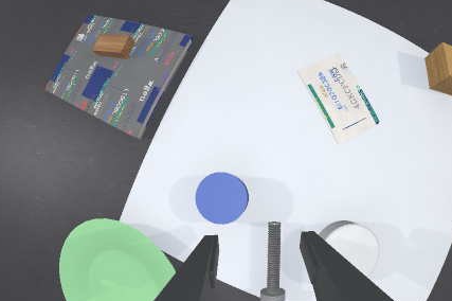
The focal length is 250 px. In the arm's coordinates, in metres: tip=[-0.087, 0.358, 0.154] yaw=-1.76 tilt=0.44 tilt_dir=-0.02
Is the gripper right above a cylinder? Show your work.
Cylinder: pixel (221, 197)
Spot straight below the gripper: (260, 224)
Gap right in the picture ≈ -0.031 m
Gap up in the picture ≈ 0.026 m
Picture right, in the arm's axes = (cos(yaw), sin(yaw)) = (cos(-1.76), sin(-1.76)) = (-0.188, -0.982)
Picture up, in the arm's axes = (-sin(yaw), cos(yaw)) = (0.982, -0.188)
Move = gap right · picture right + gap up · picture up = -0.031 · (-0.188, -0.982) + 0.026 · (0.982, -0.188) = (0.031, 0.026) m
New position = tip + move = (-0.087, 0.358) + (0.031, 0.026) = (-0.056, 0.384) m
Distance to move = √(0.031² + 0.026²) = 0.040 m
Lined up (within 0.02 m)? 0.040 ≥ 0.02, so no
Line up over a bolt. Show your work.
Bolt: pixel (273, 268)
Spot straight below the gripper: (260, 224)
Gap right in the picture ≈ 0.010 m
Gap up in the picture ≈ -0.039 m
Picture right, in the arm's axes = (cos(yaw), sin(yaw)) = (cos(-1.76), sin(-1.76)) = (-0.188, -0.982)
Picture up, in the arm's axes = (-sin(yaw), cos(yaw)) = (0.982, -0.188)
Move = gap right · picture right + gap up · picture up = 0.010 · (-0.188, -0.982) + (-0.039) · (0.982, -0.188) = (-0.040, -0.002) m
New position = tip + move = (-0.087, 0.358) + (-0.040, -0.002) = (-0.127, 0.356) m
Distance to move = √((-0.040)² + (-0.002)²) = 0.040 m
Lined up before the move (within 0.02 m)? 0.040 ≥ 0.02, so no
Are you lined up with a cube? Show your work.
Cube: pixel (449, 70)
Spot straight below the gripper: (260, 224)
Gap right in the picture ≈ 0.207 m
Gap up in the picture ≈ 0.141 m
Picture right, in the arm's axes = (cos(yaw), sin(yaw)) = (cos(-1.76), sin(-1.76)) = (-0.188, -0.982)
Picture up, in the arm's axes = (-sin(yaw), cos(yaw)) = (0.982, -0.188)
Move = gap right · picture right + gap up · picture up = 0.207 · (-0.188, -0.982) + 0.141 · (0.982, -0.188) = (0.100, -0.230) m
New position = tip + move = (-0.087, 0.358) + (0.100, -0.230) = (0.013, 0.128) m
Distance to move = √(0.100² + (-0.230)²) = 0.251 m
Lined up (within 0.02 m)? 0.251 ≥ 0.02, so no
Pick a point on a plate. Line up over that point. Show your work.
Plate: pixel (111, 280)
Spot straight below the gripper: (260, 224)
Gap right in the picture ≈ -0.161 m
Gap up in the picture ≈ -0.069 m
Picture right, in the arm's axes = (cos(yaw), sin(yaw)) = (cos(-1.76), sin(-1.76)) = (-0.188, -0.982)
Picture up, in the arm's axes = (-sin(yaw), cos(yaw)) = (0.982, -0.188)
Move = gap right · picture right + gap up · picture up = -0.161 · (-0.188, -0.982) + (-0.069) · (0.982, -0.188) = (-0.037, 0.171) m
New position = tip + move = (-0.087, 0.358) + (-0.037, 0.171) = (-0.124, 0.529) m
Distance to move = √((-0.037)² + 0.171²) = 0.175 m
Lined up before the move (within 0.02 m)? 0.175 ≥ 0.02, so no
